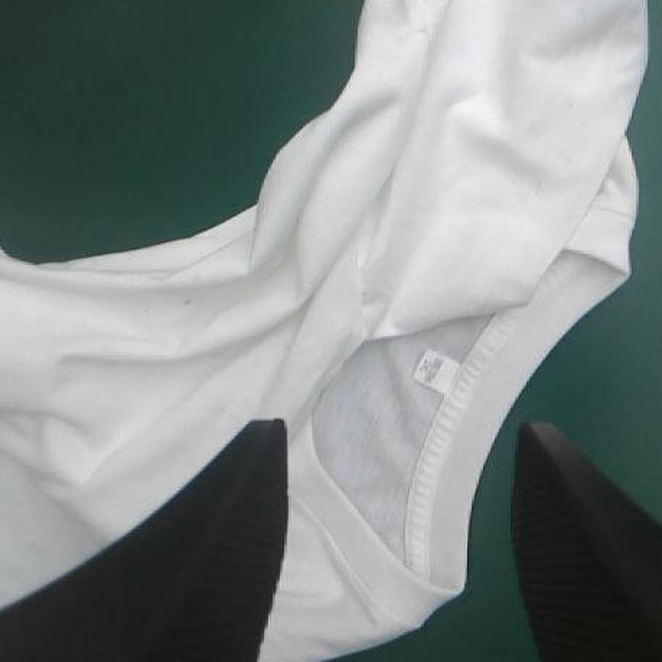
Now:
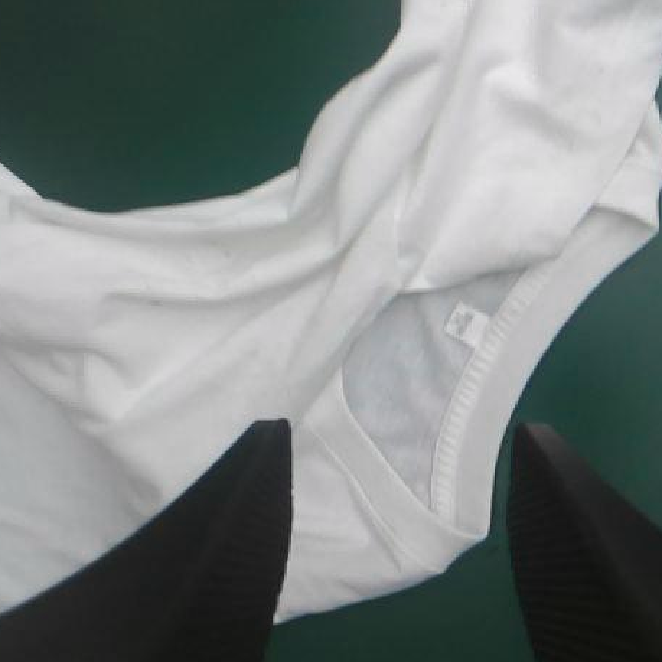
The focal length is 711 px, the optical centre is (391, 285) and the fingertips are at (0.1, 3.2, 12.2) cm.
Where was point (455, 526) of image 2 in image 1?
[430, 581]
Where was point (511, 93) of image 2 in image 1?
[476, 128]
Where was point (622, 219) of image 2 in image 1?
[592, 264]
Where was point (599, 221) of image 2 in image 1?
[569, 265]
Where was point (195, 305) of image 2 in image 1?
[156, 363]
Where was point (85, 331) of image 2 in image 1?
[42, 394]
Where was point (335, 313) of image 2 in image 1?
[301, 365]
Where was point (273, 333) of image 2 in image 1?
[238, 389]
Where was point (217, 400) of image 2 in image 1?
[183, 460]
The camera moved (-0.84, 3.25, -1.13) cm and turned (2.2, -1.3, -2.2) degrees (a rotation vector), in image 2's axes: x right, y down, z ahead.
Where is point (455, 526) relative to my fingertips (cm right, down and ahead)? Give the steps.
Same point in image 1: (430, 581)
Lens distortion: small
Without the rotation = (430, 581) rotated by (-2.2, 1.3, 2.2) degrees = (435, 616)
Disparity in y = 616 − 526 = 90 px
Pixels from centre = 616 − 285 = 331 px
Depth = (focal length × move down − pixels from centre × move ahead) ÷ disparity = (711 × 3.25 − 331 × (-1.13)) ÷ 90 = (2310.75 − (-374.03)) ÷ 90 = 2684.78 ÷ 90 = 29.8 cm
Right of the camera = (x − centre x) × depth ÷ focal length = (455 − 391) × 29.8 ÷ 711 = 2.7 cm
Down from the camera = (y − centre y) × depth ÷ focal length = (526 − 285) × 29.8 ÷ 711 = 10.1 cm
Offset = (right, down, depth) − fingertips = (2.7, 10.1, 29.8) − (0.1, 3.2, 12.2) = (2.6, 6.9, 17.6) cm
If I closed now, would that point be between the fingertips? no
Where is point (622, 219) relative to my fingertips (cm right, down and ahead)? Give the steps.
Same point in image 1: (592, 264)
Lens distortion: small
Without the rotation = (592, 264) rotated by (-2.2, 1.3, 2.2) degrees = (610, 299)
Disparity in y = 299 − 219 = 80 px
Pixels from centre = 299 − 285 = 14 px
Depth = (focal length × move down − pixels from centre × move ahead) ÷ disparity = (711 × 3.25 − 14 × (-1.13)) ÷ 80 = (2310.75 − (-15.82)) ÷ 80 = 2326.57 ÷ 80 = 29.1 cm
Right of the camera = (x − centre x) × depth ÷ focal length = (622 − 391) × 29.1 ÷ 711 = 9.5 cm
Down from the camera = (y − centre y) × depth ÷ focal length = (219 − 285) × 29.1 ÷ 711 = -2.7 cm
Offset = (right, down, depth) − fingertips = (9.5, -2.7, 29.1) − (0.1, 3.2, 12.2) = (9.4, -5.9, 16.9) cm
If I closed now, would that point be between the fingertips? no
